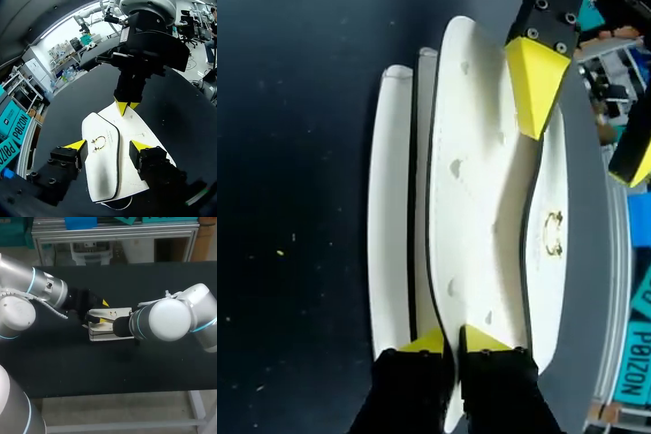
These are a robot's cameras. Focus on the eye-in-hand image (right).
[INFO] depth reading for the bag @ [477, 203] (centimetres): 11.1
[INFO] the tabletop @ [248, 179] depth estimate (centimetres): 9.8
[INFO] the surface at [408, 117] camera range (centimetres): 15.4
[INFO] the surface at [420, 87] z distance from camera (centimetres): 16.2
[INFO] foreground pick, the surface at [437, 117] vs the surface at [632, 76]: surface at [437, 117]
[INFO] nearer item, the surface at [325, 99] vs the surface at [409, 90]: surface at [325, 99]
